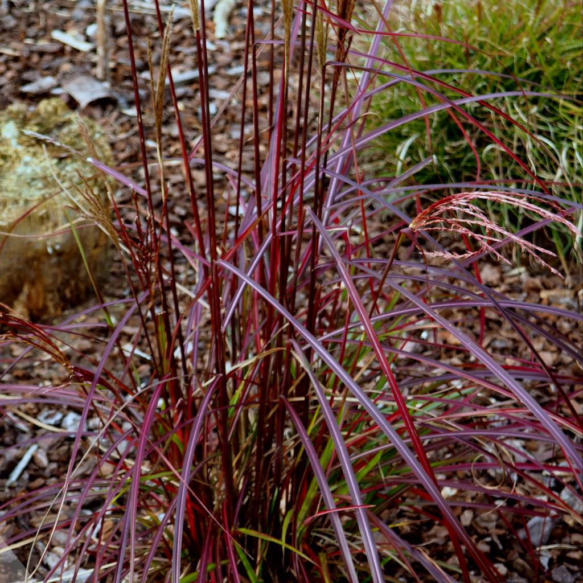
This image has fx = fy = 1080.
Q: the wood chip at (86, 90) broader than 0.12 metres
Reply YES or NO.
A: NO
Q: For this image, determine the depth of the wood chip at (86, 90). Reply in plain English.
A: Along the camera's viewing axis, the wood chip at (86, 90) is 1.68 metres out.
